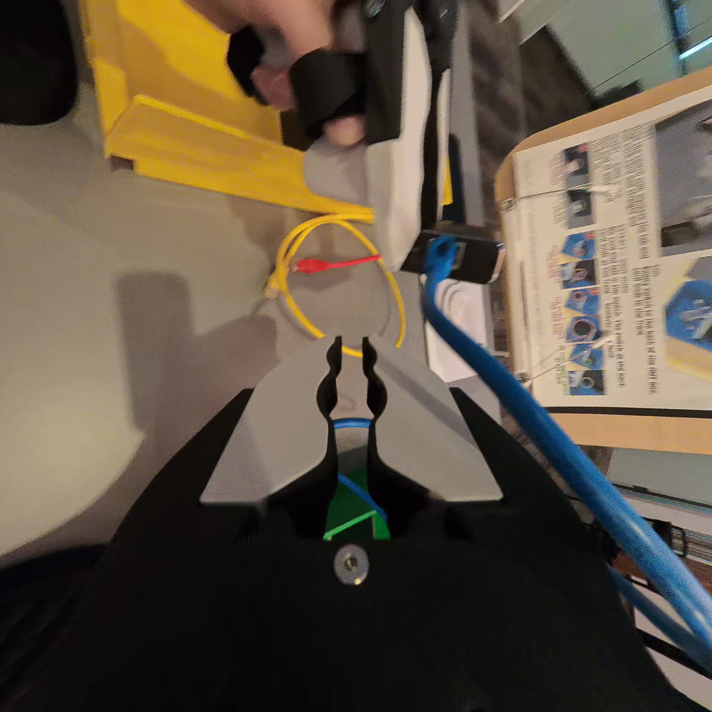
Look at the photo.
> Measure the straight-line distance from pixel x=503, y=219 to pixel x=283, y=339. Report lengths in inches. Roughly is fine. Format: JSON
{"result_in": 11}
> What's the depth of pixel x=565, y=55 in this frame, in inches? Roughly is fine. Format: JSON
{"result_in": 129}
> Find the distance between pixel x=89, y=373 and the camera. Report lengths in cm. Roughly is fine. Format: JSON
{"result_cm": 22}
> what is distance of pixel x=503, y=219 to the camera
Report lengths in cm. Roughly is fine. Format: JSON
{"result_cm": 33}
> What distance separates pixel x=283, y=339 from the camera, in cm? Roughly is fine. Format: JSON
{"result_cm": 31}
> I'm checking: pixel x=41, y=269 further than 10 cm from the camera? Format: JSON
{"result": true}
